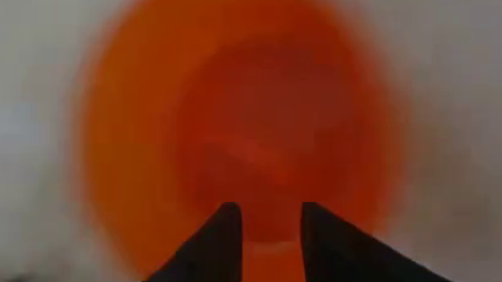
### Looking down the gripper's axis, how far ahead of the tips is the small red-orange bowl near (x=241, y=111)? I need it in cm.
Approx. 7.9 cm

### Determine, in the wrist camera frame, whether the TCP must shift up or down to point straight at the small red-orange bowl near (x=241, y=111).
Up

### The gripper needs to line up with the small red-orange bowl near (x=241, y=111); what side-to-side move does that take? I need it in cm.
0.9 cm to the left

